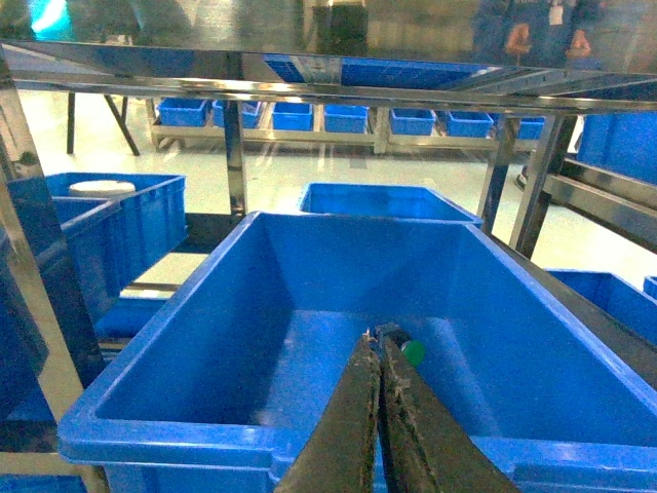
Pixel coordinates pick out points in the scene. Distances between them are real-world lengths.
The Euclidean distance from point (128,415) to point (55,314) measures 12.9 cm.
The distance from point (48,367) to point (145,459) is 20.8 cm.
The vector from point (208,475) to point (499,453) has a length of 15.3 cm.
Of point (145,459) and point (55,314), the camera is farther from point (55,314).
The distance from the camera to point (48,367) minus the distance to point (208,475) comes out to 13.2 cm.
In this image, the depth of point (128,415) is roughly 25.5 cm.
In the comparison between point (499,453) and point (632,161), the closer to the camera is point (499,453).
